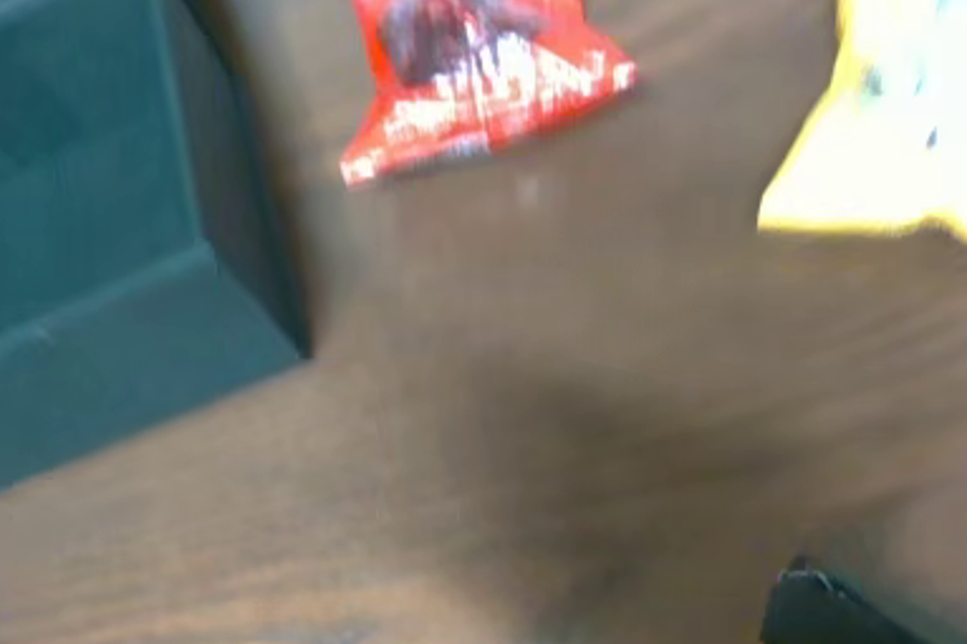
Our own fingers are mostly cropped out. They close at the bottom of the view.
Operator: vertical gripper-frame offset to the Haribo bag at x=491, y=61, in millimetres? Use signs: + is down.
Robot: -33
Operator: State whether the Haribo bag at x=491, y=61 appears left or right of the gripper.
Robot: right
